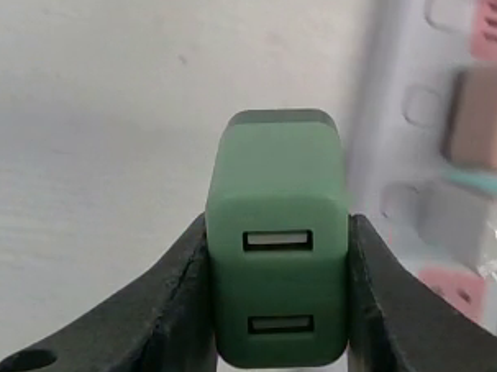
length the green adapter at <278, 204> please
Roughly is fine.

57 mm

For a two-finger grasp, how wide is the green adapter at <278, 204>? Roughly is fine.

26 mm

